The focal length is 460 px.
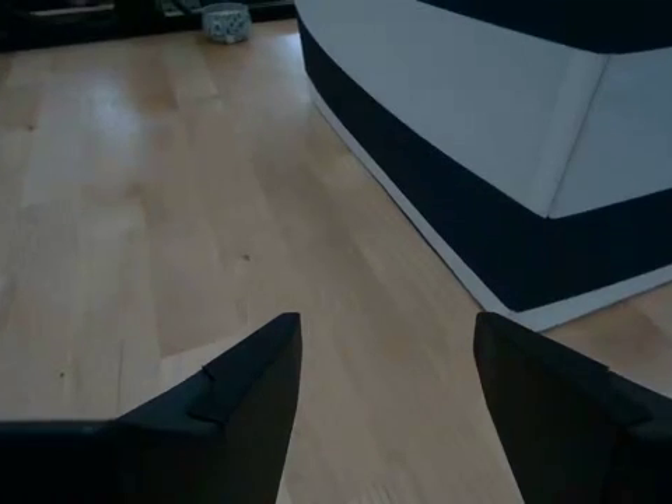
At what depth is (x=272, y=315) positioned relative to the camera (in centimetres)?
26.5

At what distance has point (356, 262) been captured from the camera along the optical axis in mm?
298

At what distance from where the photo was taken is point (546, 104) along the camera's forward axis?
152 millimetres

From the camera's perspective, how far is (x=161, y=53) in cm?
58.2

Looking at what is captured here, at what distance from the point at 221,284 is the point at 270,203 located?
0.087 m

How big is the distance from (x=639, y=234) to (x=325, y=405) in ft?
0.565

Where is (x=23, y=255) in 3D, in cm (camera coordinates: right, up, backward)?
(-20.8, -0.2, -30.2)

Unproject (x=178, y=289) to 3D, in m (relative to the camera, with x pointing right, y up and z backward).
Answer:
(-0.097, -0.023, -0.280)

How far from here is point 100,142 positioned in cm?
41.3

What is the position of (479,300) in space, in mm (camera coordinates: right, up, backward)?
(82, -28, -259)

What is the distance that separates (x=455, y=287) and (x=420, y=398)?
0.082 meters

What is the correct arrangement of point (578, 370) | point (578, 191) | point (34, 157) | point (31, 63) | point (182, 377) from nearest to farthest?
point (578, 370)
point (578, 191)
point (182, 377)
point (34, 157)
point (31, 63)

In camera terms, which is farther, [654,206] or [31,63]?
[31,63]

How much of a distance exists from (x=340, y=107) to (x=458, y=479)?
0.274m

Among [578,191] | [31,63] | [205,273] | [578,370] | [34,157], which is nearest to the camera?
[578,370]

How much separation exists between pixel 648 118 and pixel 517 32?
56mm

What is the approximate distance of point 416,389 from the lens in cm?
22.9

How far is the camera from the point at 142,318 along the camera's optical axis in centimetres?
26.3

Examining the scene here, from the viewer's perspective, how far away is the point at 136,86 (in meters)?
0.506

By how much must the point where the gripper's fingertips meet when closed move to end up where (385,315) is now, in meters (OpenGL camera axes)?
(0.017, -0.018, -0.156)

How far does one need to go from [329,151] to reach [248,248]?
0.450ft

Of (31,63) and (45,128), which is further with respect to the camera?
(31,63)

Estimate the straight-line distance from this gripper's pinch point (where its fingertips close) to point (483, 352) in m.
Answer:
0.023

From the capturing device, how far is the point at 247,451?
2.63 inches

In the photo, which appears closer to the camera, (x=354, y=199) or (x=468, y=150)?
(x=468, y=150)

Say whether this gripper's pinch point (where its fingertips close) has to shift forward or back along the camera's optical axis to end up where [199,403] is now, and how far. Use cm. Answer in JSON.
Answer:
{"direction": "back", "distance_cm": 4.5}

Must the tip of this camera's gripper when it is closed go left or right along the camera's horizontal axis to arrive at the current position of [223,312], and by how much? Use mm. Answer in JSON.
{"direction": "left", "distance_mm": 78}
